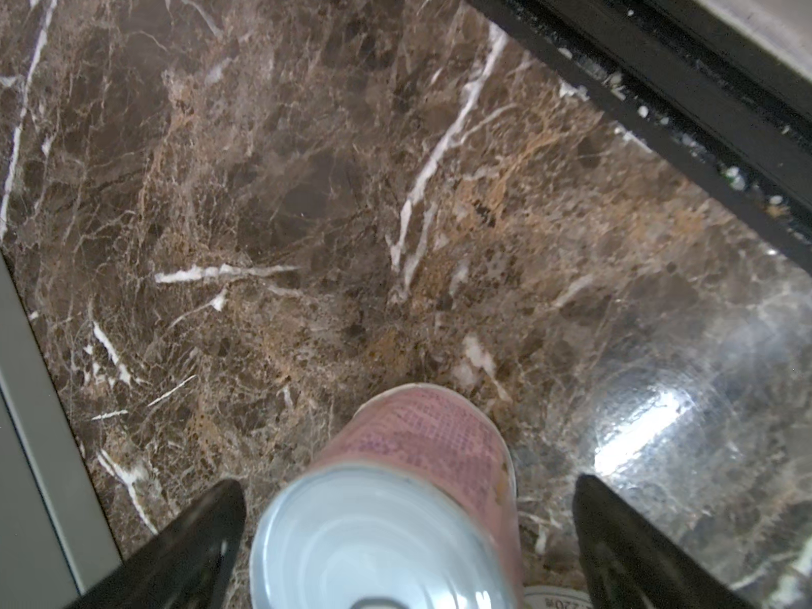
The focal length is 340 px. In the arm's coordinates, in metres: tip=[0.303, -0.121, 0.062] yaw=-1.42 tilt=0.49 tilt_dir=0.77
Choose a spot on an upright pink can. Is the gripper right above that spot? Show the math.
Upright pink can: pixel (411, 463)
Going straight down, the gripper lands at: (404, 496)
Gap right in the picture ≈ 0.003 m
Gap up in the picture ≈ 0.013 m
Picture right, in the arm's axes = (cos(yaw), sin(yaw)) = (cos(-1.42), sin(-1.42)) = (0.150, -0.989)
Picture up, in the arm's axes = (-sin(yaw), cos(yaw)) = (0.989, 0.150)
Move = gap right × picture right + gap up × picture up = 0.003 × (0.150, -0.989) + 0.013 × (0.989, 0.150) = (0.013, -0.001) m
Goal = tip + move = (0.303, -0.121) + (0.013, -0.001) = (0.316, -0.122) m
Length of the move = √(0.013² + (-0.001)²) = 0.013 m
Lined up (within 0.02 m)? 0.013 < 0.02, so yes
